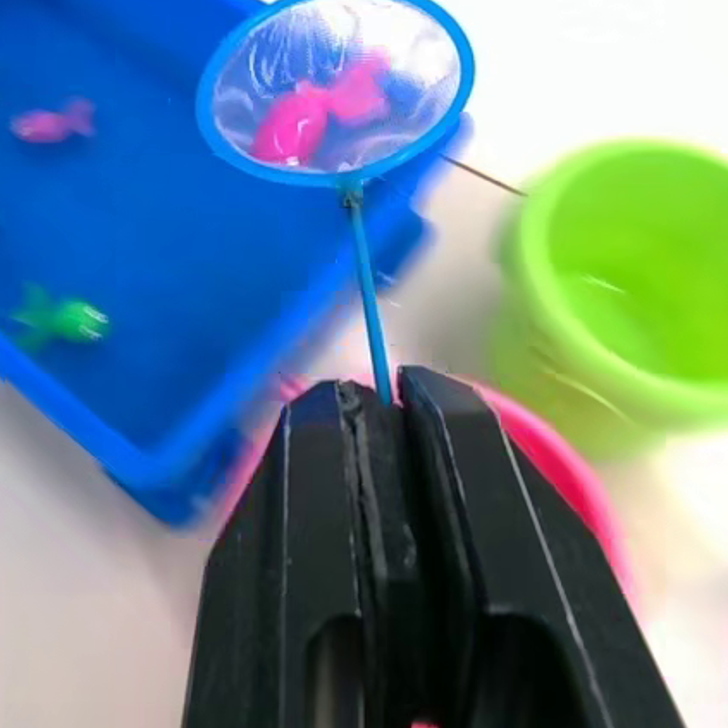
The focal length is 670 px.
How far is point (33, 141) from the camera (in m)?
0.320
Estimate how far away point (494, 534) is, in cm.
6.0
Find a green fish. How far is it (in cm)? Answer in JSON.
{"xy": [73, 320], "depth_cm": 26.6}
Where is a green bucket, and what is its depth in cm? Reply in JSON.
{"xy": [670, 307], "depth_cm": 27.6}
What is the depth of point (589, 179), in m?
0.246
